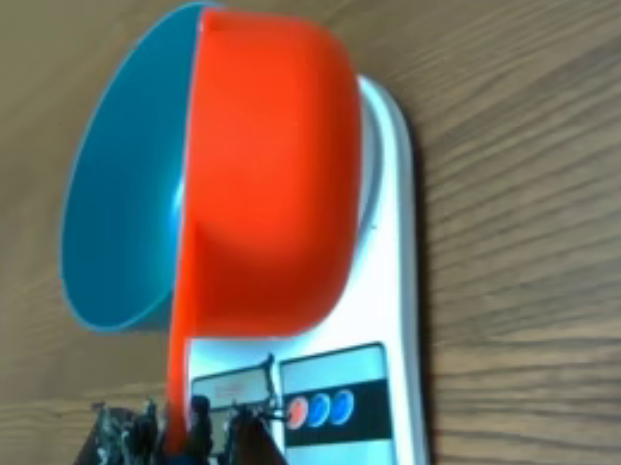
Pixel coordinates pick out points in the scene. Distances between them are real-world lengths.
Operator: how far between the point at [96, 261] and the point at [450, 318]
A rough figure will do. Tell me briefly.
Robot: Just about 189mm.
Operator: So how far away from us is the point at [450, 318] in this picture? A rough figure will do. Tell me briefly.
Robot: About 338mm from the camera.
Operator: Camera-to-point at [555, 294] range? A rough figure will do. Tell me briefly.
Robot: It's 306mm away.
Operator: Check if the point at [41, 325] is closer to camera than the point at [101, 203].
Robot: No.
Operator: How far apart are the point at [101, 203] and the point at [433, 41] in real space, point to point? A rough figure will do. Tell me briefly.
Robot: They're about 200mm apart.
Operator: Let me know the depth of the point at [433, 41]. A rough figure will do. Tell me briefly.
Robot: Maybe 395mm.
